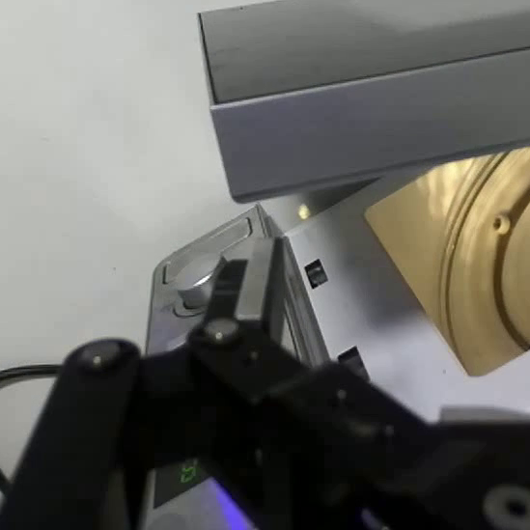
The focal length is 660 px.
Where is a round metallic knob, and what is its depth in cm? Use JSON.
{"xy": [196, 277], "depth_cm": 35.0}
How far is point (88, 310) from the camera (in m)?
0.440
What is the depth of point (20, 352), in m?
0.440
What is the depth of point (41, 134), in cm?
39.8
